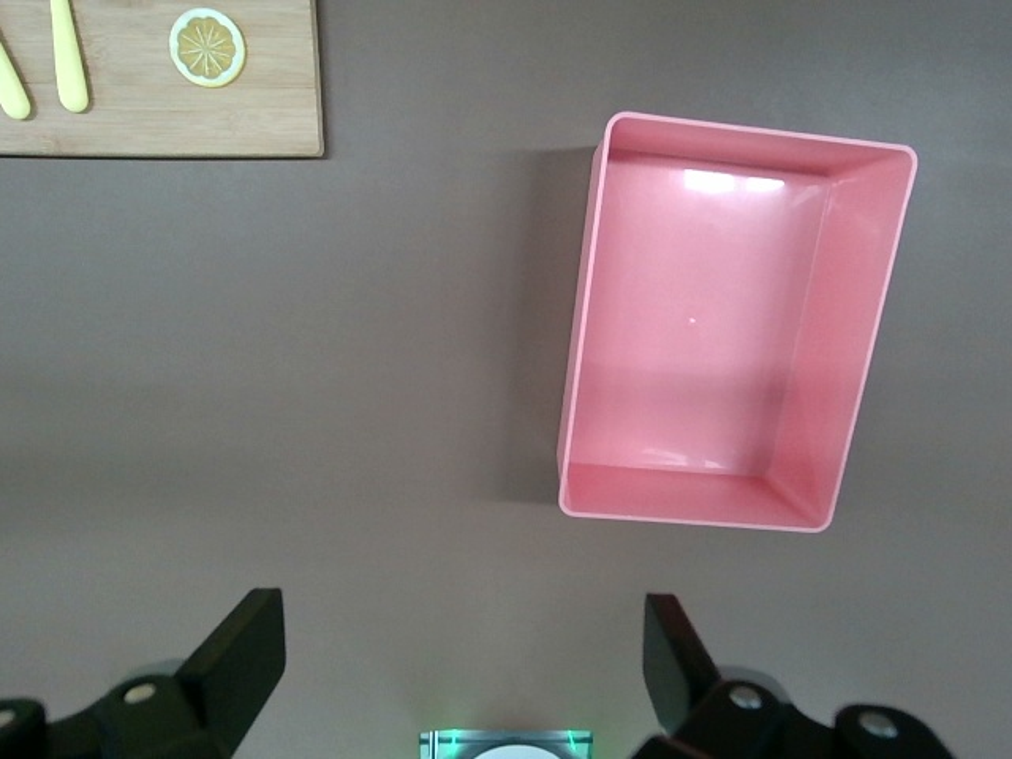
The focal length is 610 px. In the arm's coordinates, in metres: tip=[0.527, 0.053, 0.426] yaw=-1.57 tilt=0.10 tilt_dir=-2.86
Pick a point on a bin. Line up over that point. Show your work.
Bin: pixel (579, 350)
Spot straight below the gripper: (481, 350)
Gap right in the image ≈ 0.082 m
Gap up in the image ≈ 0.011 m
Image right, in the arm's axes = (cos(yaw), sin(yaw)) = (cos(-1.57), sin(-1.57)) = (0.001, -1.000)
Image up, in the arm's axes = (-sin(yaw), cos(yaw)) = (1.000, 0.001)
Move = gap right × image right + gap up × image up = 0.082 × (0.001, -1.000) + 0.011 × (1.000, 0.001) = (0.011, -0.082) m
Goal = tip + move = (0.527, 0.053) + (0.011, -0.082) = (0.538, -0.029) m
Distance to move = √(0.011² + (-0.082)²) = 0.083 m
Lined up before the move (within 0.02 m)? 0.083 ≥ 0.02, so no
